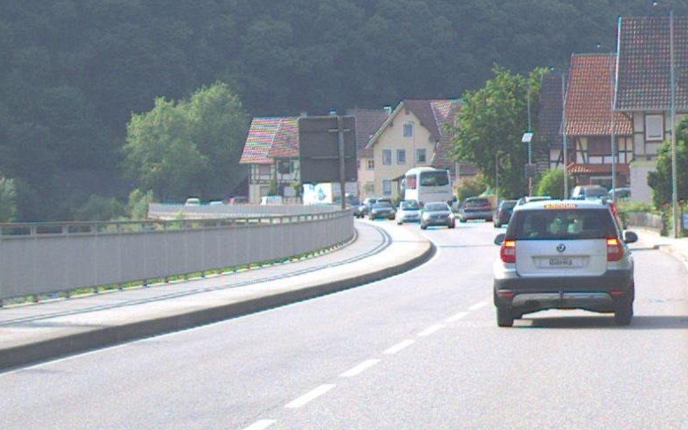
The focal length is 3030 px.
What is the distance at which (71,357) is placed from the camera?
103ft

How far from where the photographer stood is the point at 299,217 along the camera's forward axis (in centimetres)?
7514

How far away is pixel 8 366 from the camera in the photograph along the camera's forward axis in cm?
2939

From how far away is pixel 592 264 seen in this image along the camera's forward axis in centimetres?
3800

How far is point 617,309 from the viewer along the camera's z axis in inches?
1519

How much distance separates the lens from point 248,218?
65.6m
